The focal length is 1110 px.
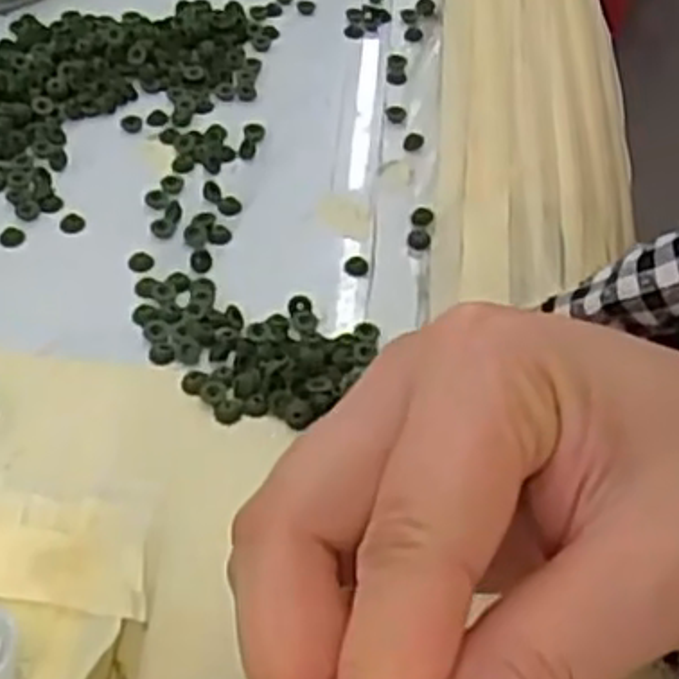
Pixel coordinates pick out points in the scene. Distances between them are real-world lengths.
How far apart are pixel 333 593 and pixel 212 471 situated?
11.0 cm

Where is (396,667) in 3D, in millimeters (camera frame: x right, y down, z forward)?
(8, 46, 163)

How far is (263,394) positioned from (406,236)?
0.07 meters

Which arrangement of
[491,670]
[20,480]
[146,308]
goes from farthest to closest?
1. [146,308]
2. [20,480]
3. [491,670]

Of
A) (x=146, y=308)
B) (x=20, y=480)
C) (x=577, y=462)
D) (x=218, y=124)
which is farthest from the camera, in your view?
(x=218, y=124)

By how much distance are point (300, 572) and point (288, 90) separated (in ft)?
0.78

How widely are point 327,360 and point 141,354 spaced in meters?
0.05

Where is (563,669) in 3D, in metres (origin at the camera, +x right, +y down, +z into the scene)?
(0.034, 0.050, 0.175)

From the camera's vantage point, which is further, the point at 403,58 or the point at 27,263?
the point at 403,58

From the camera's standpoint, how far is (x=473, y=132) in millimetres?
361

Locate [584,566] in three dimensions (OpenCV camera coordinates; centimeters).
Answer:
(4.0, 3.7, 18.5)

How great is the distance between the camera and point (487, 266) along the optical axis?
32.7 centimetres

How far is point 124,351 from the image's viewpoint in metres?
0.31

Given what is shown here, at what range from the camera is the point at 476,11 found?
0.41 m

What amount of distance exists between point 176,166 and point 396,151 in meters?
0.07

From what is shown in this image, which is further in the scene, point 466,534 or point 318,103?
point 318,103

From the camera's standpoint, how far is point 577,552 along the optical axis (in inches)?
7.37

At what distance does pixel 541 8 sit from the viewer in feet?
1.38

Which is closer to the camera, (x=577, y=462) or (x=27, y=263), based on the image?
(x=577, y=462)

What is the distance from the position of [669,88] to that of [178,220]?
5.689ft

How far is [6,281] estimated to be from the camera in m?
0.32

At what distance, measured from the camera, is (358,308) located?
0.32 metres

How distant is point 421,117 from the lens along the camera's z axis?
373mm
